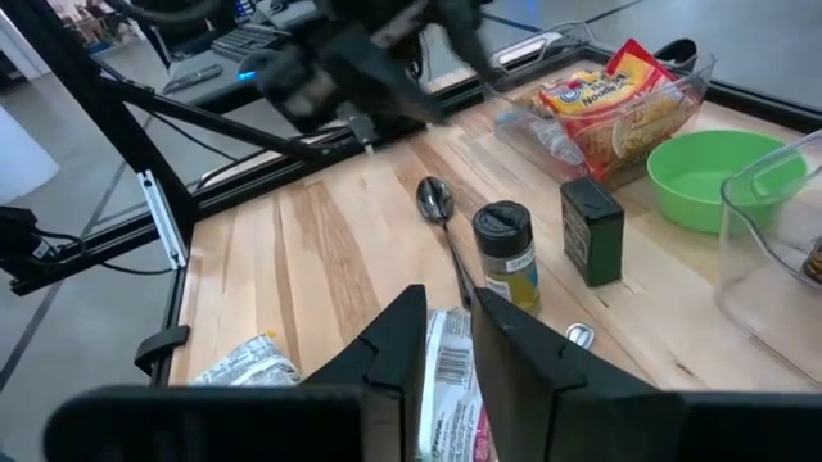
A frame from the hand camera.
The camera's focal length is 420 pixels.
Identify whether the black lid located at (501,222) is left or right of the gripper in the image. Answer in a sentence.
Relative to the gripper, the black lid located at (501,222) is on the right.
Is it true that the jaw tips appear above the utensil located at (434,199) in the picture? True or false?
False.
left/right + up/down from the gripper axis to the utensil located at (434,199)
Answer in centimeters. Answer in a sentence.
To center the utensil located at (434,199) on the tool axis, the gripper moves 1.6 centimeters right and 8.4 centimeters down.
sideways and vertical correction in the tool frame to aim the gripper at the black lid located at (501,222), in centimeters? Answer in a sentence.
The in-plane displacement from the gripper axis to the black lid located at (501,222) amounts to 5.6 centimeters right and 4.7 centimeters down.
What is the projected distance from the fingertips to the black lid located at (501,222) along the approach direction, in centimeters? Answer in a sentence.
Counting only the direction the gripper points, the black lid located at (501,222) is ahead of the jaw tips by 19.9 centimeters.
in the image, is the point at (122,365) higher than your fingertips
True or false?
False.
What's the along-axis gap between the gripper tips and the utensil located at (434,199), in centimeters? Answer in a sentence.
The approach-axis offset between the TCP and the utensil located at (434,199) is 39.0 centimeters.
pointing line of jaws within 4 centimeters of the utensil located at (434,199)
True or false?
false
